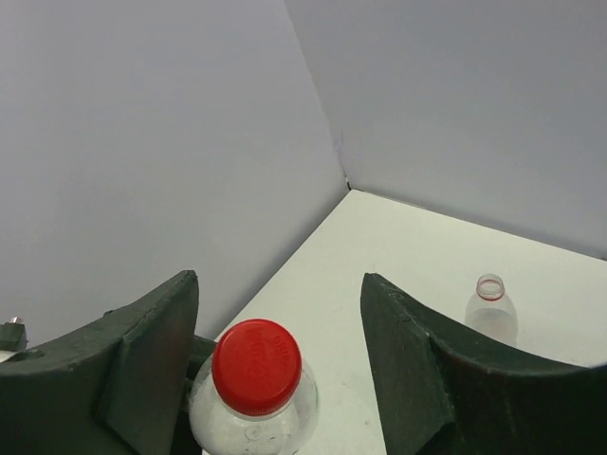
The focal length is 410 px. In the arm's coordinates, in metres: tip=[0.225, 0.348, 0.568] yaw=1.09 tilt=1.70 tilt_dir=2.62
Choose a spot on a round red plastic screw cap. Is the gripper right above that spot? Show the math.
Round red plastic screw cap: at (256, 367)
Going straight down, the gripper lands: below the picture
Error right in the picture ≈ -0.012 m
Error up in the picture ≈ -0.027 m, ignoring height (the point only appears above the landing spot because of the viewpoint)
Picture right, in the arm's axes = (cos(yaw), sin(yaw)) = (cos(1.09), sin(1.09)) = (0.462, 0.887)
Picture up, in the arm's axes = (-sin(yaw), cos(yaw)) = (-0.887, 0.462)
Move = error right · picture right + error up · picture up = -0.012 · (0.462, 0.887) + (-0.027) · (-0.887, 0.462) = (0.018, -0.023) m
New position = tip + move = (0.225, 0.348) + (0.018, -0.023) = (0.243, 0.325) m
Distance to move = √(0.018² + (-0.023)²) = 0.029 m
Lined up (within 0.02 m)? 0.029 ≥ 0.02, so no
